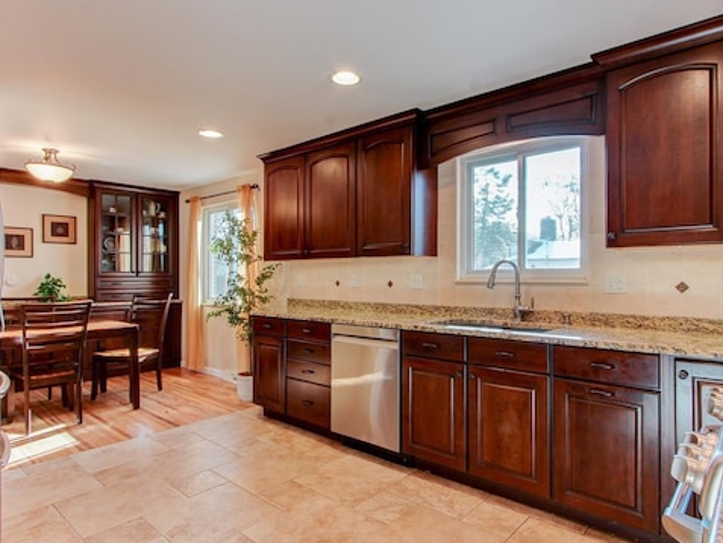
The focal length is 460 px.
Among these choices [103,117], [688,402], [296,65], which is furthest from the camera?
[103,117]

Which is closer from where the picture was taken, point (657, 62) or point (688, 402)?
point (688, 402)

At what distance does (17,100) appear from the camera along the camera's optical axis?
10.2 ft

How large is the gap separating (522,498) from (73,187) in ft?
18.7

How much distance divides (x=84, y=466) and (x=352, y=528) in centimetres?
186

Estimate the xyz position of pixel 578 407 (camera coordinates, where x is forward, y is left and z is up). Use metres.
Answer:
(2.09, -1.02, -0.63)

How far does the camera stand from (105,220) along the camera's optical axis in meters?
5.74

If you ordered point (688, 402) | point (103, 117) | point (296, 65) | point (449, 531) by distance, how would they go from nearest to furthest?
1. point (688, 402)
2. point (449, 531)
3. point (296, 65)
4. point (103, 117)

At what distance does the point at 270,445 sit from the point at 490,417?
163cm

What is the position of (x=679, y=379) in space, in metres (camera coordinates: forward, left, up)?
(1.82, -1.31, -0.45)

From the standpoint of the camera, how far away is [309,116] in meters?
3.29

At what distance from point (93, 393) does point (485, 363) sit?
3865mm

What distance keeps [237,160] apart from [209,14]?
2.66 metres

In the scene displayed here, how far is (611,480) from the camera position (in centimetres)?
199

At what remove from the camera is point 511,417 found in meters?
2.31

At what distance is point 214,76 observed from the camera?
8.72 feet

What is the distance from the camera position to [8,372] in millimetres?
3846

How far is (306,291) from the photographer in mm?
4454

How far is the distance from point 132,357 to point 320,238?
2.04 metres

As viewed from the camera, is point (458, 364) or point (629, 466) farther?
point (458, 364)

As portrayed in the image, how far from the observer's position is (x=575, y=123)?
246cm

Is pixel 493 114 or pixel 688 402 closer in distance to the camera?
pixel 688 402

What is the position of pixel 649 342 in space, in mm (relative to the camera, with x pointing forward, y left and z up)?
(1949, -1267, -310)
